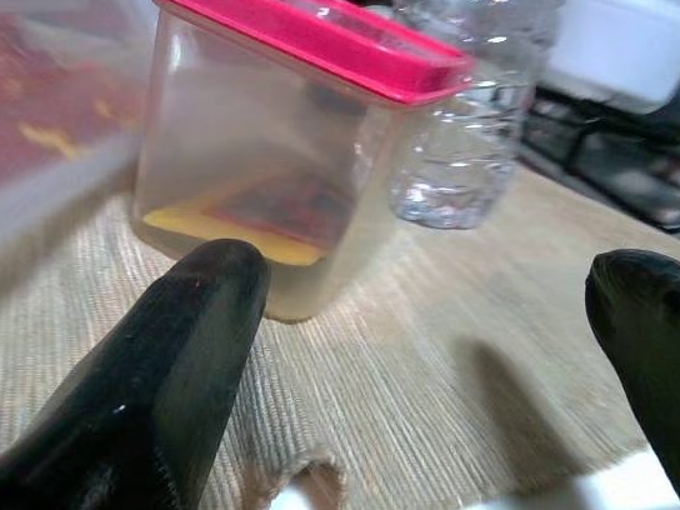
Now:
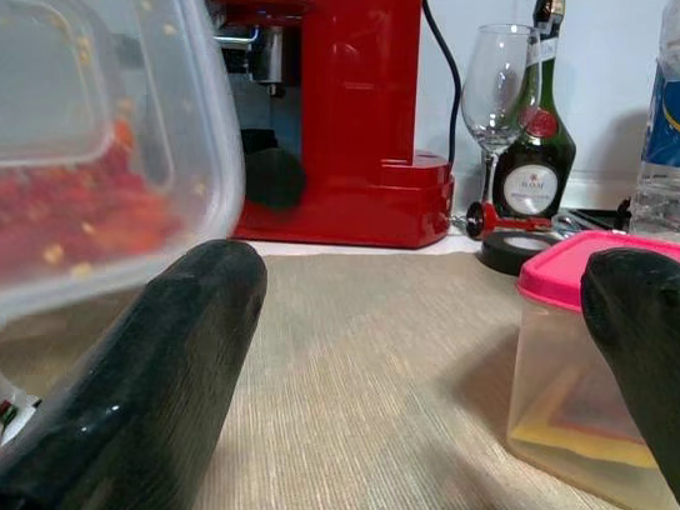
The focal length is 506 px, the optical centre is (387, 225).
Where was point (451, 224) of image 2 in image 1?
hidden
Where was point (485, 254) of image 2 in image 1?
hidden
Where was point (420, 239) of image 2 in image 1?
hidden
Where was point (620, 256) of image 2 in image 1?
on the gripper
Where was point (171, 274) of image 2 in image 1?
on the gripper
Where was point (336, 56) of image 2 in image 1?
out of view
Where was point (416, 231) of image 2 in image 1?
hidden
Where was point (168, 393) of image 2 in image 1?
on the gripper
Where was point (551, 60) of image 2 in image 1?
out of view
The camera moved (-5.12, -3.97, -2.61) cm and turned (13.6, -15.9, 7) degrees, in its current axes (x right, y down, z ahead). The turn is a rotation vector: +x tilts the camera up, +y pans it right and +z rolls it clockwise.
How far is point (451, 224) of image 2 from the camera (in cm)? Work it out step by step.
In image 1: hidden, so can't triangulate
Depth by eye: about 51.9 cm
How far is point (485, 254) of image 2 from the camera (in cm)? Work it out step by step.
In image 1: hidden, so can't triangulate
Depth by eye: about 40.8 cm
